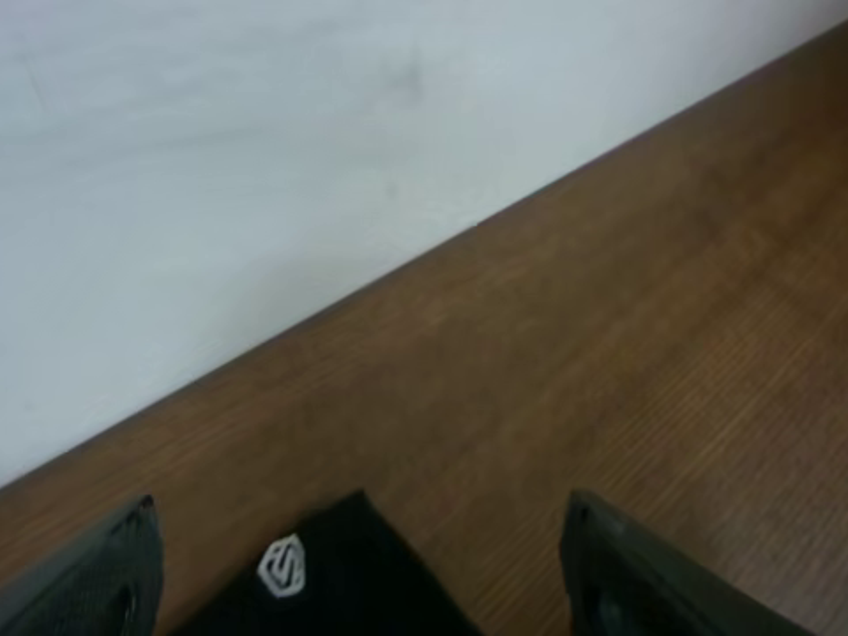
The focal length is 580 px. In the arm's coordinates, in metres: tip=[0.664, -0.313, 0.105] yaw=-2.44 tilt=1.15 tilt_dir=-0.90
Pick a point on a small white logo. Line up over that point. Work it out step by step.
Small white logo: pixel (283, 566)
Where the gripper would land: below the image
Error right in the image ~ -0.020 m
Error up in the image ~ 0.022 m
Image right, in the arm's axes = (cos(yaw), sin(yaw)) = (cos(-2.44), sin(-2.44)) = (-0.764, -0.645)
Image up, in the arm's axes = (-sin(yaw), cos(yaw)) = (0.645, -0.764)
Move = error right * image right + error up * image up = -0.020 * (-0.764, -0.645) + 0.022 * (0.645, -0.764) = (0.029, -0.004) m
Goal = tip + move = (0.664, -0.313) + (0.029, -0.004) = (0.693, -0.317) m
Length of the move = sqrt(0.029**2 + (-0.004)**2) = 0.029 m
Lined up already (within 0.02 m)? 0.029 >= 0.02, so no
